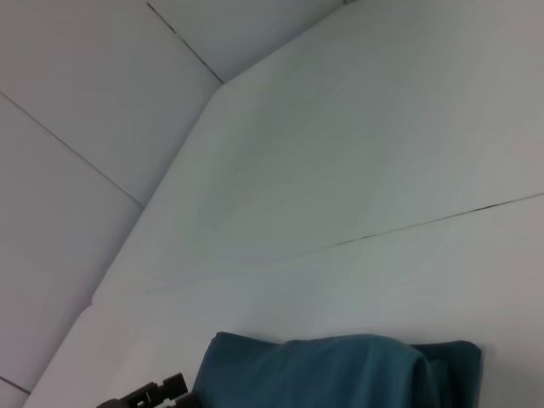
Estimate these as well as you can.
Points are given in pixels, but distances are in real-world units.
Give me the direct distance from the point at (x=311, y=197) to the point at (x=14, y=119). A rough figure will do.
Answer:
The real-world distance between the point at (x=311, y=197) and the point at (x=14, y=119) is approximately 58 centimetres.
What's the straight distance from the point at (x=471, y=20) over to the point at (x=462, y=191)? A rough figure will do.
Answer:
The distance of the point at (x=471, y=20) from the point at (x=462, y=191) is about 27 centimetres.
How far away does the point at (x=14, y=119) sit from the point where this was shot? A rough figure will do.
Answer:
The depth of the point at (x=14, y=119) is 87 centimetres.
